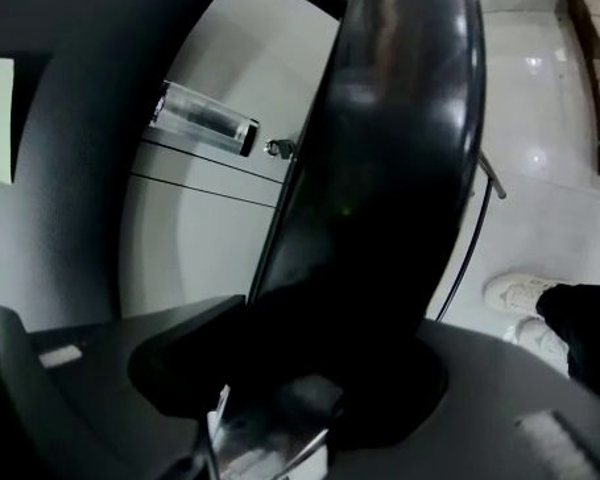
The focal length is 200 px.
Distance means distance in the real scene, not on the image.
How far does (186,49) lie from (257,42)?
0.075 metres

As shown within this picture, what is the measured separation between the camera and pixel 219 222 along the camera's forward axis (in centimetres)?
20.0

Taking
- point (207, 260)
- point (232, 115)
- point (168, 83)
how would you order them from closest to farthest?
1. point (168, 83)
2. point (232, 115)
3. point (207, 260)

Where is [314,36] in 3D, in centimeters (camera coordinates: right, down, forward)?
(2.3, -24.9, 16.9)

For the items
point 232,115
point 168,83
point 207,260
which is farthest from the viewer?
point 207,260

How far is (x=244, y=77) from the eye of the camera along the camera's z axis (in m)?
0.150

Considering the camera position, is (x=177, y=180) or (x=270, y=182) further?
(x=270, y=182)

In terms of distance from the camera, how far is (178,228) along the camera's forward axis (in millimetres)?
175

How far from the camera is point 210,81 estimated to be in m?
0.134

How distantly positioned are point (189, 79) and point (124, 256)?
17.5 cm

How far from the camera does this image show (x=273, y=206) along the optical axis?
236 mm

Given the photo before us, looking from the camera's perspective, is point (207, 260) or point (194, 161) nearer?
point (194, 161)

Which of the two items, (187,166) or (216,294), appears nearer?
(187,166)

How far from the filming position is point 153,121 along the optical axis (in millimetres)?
122

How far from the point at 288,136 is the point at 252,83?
71mm

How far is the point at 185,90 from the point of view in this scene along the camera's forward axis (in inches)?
4.93

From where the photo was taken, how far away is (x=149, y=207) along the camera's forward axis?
15.1 cm

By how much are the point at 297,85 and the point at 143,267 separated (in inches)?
10.25

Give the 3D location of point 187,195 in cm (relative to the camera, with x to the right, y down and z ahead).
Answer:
(-10.6, -3.9, 16.8)

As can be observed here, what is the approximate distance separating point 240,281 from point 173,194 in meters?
0.136

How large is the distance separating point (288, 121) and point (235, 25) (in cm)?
11.9

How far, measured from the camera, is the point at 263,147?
195mm

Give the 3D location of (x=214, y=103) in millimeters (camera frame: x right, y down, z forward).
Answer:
(-79, -124, 146)
